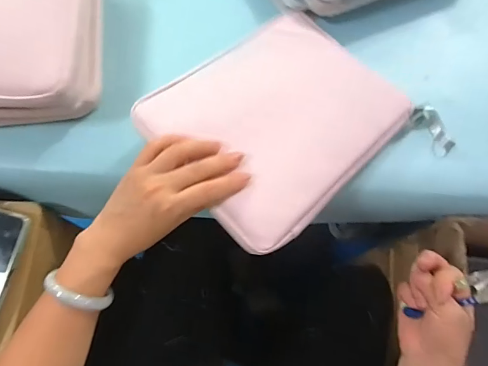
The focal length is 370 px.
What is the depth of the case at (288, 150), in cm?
41.9
